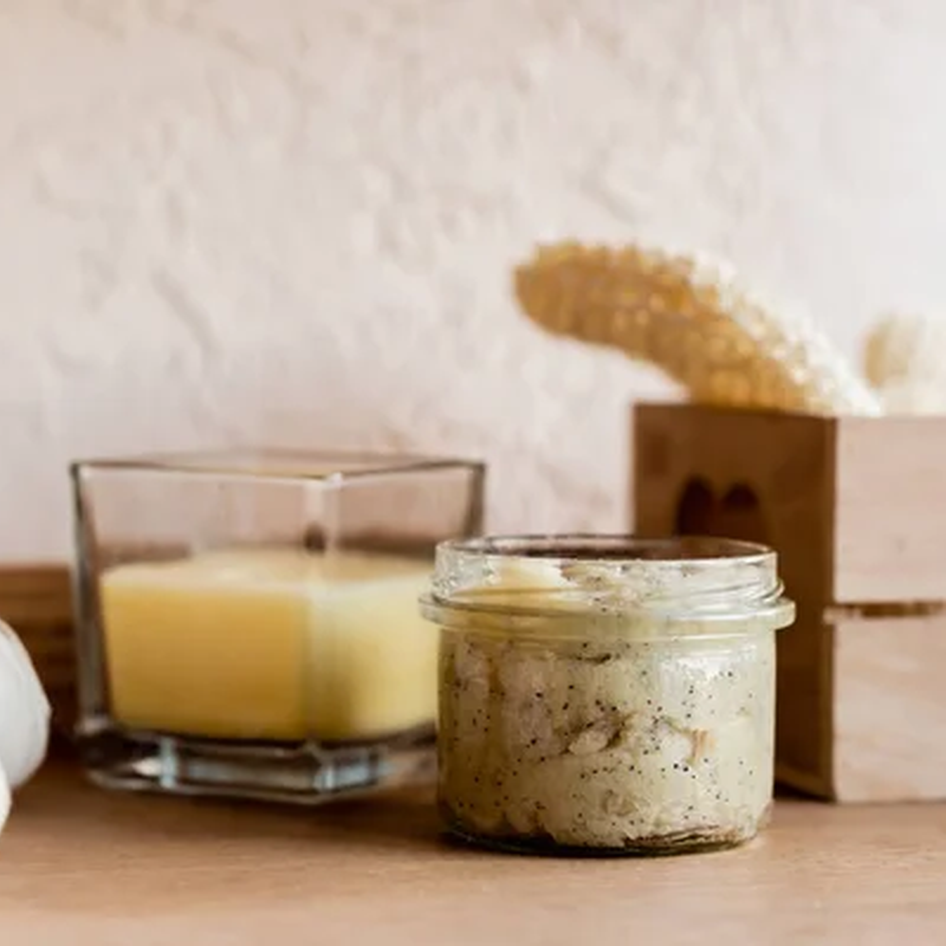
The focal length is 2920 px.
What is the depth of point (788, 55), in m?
0.90
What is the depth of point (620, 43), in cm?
89.1
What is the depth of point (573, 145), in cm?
89.0
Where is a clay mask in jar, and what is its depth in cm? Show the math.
Position in the image: (604, 694)
Edge pixels: (443, 694), (769, 694)
Size in the image = 769 − 443 = 326 px
Physical size ≈ 7.7 cm
Distance from the camera = focal length × physical size ÷ size in the image = 2920 × 7.7 ÷ 326 = 69.0 cm
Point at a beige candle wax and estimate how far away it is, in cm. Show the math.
Position in the image: (270, 646)
Edge pixels: (105, 642), (436, 649)
Size in the image = √((436 − 105)² + (649 − 642)²) = 331 px
Physical size ≈ 8.6 cm
Distance from the camera = focal length × physical size ÷ size in the image = 2920 × 8.6 ÷ 331 = 75.9 cm
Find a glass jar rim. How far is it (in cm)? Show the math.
Position in the image: (604, 578)
Edge pixels: (433, 578), (779, 582)
Size in the image = √((779 − 433)² + (582 − 578)²) = 346 px
Physical size ≈ 8.2 cm
Distance from the camera = focal length × physical size ÷ size in the image = 2920 × 8.2 ÷ 346 = 69.2 cm
